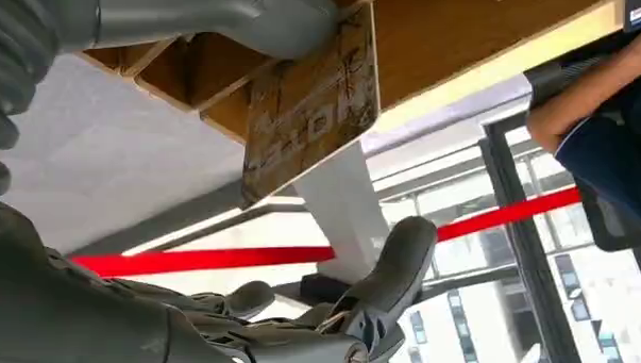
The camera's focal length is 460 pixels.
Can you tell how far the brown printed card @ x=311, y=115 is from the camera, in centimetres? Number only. 11.9
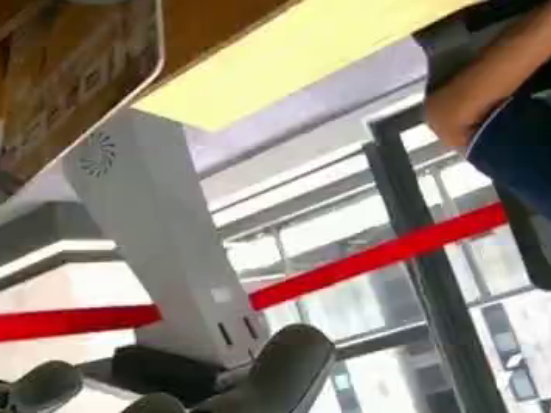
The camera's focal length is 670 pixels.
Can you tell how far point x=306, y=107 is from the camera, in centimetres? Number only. 318.1
